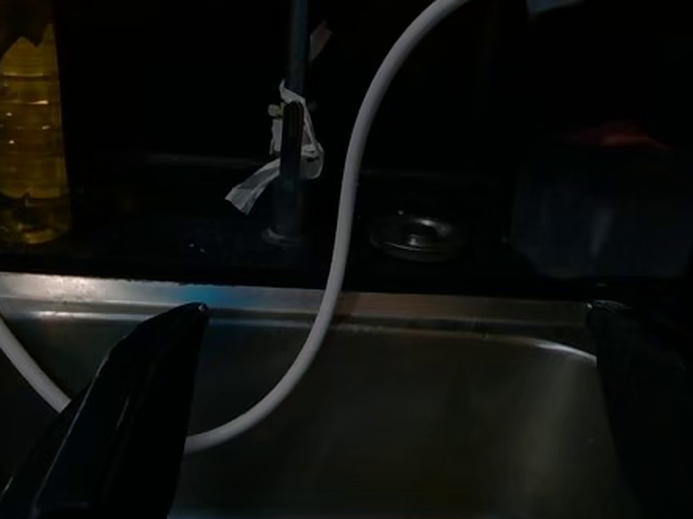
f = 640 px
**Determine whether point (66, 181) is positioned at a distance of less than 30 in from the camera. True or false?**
True

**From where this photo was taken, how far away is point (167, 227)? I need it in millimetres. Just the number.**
500

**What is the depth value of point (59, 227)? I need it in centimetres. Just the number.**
46.9

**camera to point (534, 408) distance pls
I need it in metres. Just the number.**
0.468

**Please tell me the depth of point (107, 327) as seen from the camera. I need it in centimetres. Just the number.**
43.9

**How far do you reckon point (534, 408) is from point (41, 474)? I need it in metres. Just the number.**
0.441

